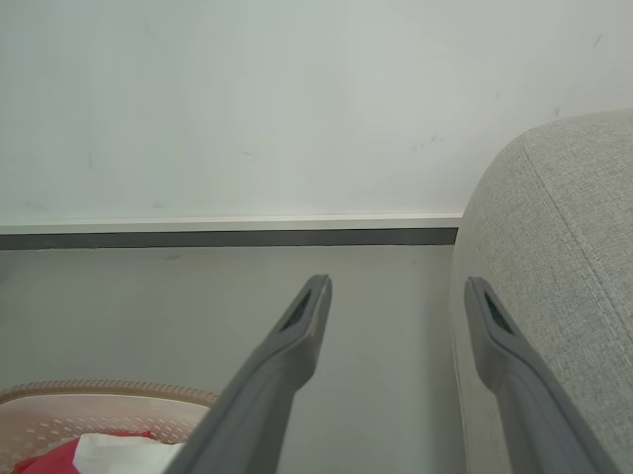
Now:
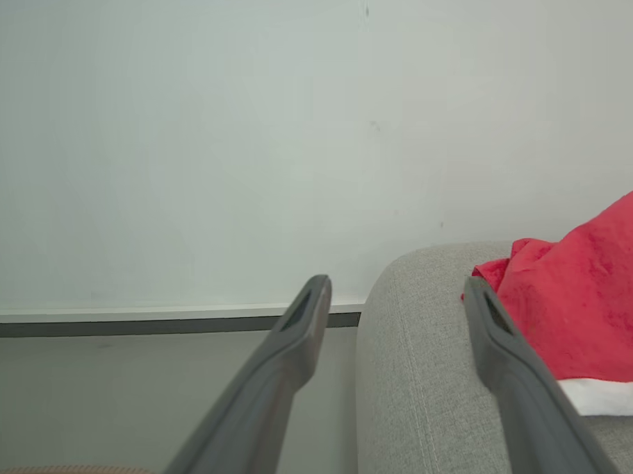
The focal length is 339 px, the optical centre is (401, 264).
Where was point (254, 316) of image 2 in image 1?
[325, 229]
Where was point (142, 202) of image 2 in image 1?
[194, 88]
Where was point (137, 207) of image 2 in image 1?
[190, 95]
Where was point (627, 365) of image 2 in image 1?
out of view
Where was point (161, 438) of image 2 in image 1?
[235, 353]
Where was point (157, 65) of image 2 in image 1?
out of view
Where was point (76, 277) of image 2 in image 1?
[140, 184]
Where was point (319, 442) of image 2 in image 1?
[402, 368]
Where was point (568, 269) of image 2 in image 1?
out of view
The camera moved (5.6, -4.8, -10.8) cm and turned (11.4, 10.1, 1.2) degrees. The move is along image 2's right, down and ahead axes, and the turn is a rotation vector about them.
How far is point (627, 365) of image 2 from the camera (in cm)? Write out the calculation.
In image 1: out of view, so can't triangulate
Depth ≈ 19.0 cm
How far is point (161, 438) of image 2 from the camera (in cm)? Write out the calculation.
In image 1: (235, 353)
Lens distortion: too large to triangulate
Depth ≈ 53.0 cm
